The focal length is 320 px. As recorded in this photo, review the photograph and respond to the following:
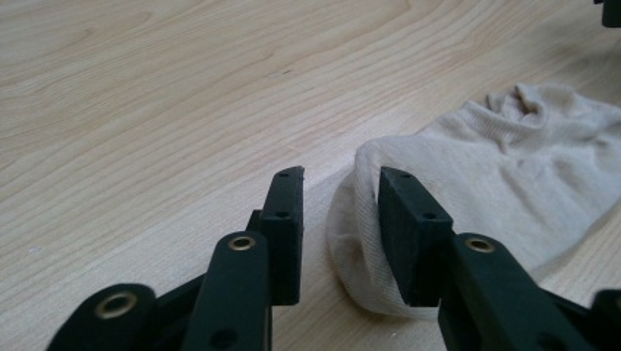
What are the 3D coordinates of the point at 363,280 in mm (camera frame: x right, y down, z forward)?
(20, 39, 117)

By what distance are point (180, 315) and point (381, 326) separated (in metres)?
0.090

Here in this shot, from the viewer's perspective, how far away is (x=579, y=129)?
0.586ft

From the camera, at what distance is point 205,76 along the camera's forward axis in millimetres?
202

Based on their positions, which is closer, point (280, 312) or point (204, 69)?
point (280, 312)

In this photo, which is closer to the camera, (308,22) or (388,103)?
(388,103)

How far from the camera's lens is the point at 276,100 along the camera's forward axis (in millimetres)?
193

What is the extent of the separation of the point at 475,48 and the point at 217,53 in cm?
18.5

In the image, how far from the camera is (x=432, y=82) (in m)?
0.209

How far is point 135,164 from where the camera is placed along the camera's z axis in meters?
0.163

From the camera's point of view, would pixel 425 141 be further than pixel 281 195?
Yes

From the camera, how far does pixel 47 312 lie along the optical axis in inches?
4.88

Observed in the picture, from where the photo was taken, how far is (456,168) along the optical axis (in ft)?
0.528

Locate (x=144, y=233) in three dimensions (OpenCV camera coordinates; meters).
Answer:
(-0.075, 0.027, 0.143)

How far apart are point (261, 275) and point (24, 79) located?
0.737ft

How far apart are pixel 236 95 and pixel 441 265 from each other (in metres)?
0.157

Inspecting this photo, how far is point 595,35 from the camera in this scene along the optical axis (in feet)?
0.815

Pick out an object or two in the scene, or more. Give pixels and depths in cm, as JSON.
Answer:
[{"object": "sock", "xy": [511, 168], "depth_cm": 16.5}]
